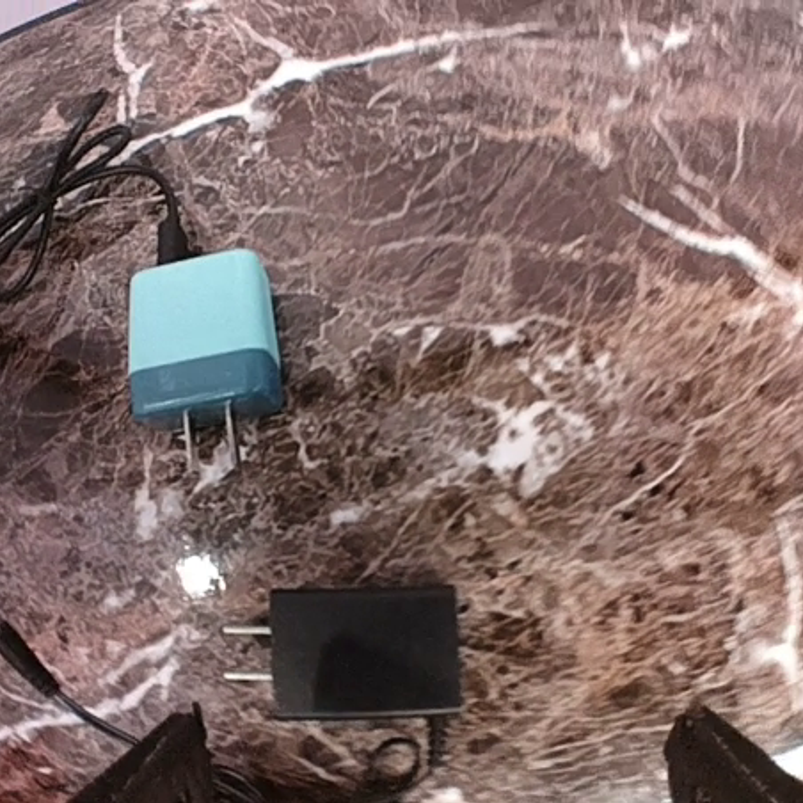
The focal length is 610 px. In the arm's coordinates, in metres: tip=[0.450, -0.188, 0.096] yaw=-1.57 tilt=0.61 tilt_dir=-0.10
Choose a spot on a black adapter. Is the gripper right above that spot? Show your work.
Black adapter: at (361, 651)
Going straight down, the gripper lands at: (431, 684)
Offset right in the picture ~ -0.017 m
Offset up in the picture ~ 0.009 m
Picture right, in the arm's axes = (cos(yaw), sin(yaw)) = (cos(-1.57), sin(-1.57)) = (0.001, -1.000)
Picture up, in the arm's axes = (-sin(yaw), cos(yaw)) = (1.000, 0.001)
Move = offset right * picture right + offset up * picture up = -0.017 * (0.001, -1.000) + 0.009 * (1.000, 0.001) = (0.009, 0.017) m
Target = tip + move = (0.450, -0.188) + (0.009, 0.017) = (0.459, -0.171) m
Distance to move = sqrt(0.009**2 + 0.017**2) = 0.019 m
Lined up (within 0.02 m)? 0.019 < 0.02, so yes
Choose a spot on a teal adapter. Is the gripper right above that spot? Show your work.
Teal adapter: at (201, 336)
Going straight down, the gripper lands at: (431, 684)
Offset right in the picture ~ -0.061 m
Offset up in the picture ~ 0.090 m
Picture right, in the arm's axes = (cos(yaw), sin(yaw)) = (cos(-1.57), sin(-1.57)) = (0.001, -1.000)
Picture up, in the arm's axes = (-sin(yaw), cos(yaw)) = (1.000, 0.001)
Move = offset right * picture right + offset up * picture up = -0.061 * (0.001, -1.000) + 0.090 * (1.000, 0.001) = (0.090, 0.061) m
Target = tip + move = (0.450, -0.188) + (0.090, 0.061) = (0.540, -0.127) m
Distance to move = sqrt(0.090**2 + 0.061**2) = 0.109 m
Lined up (within 0.02 m)? 0.109 >= 0.02, so no
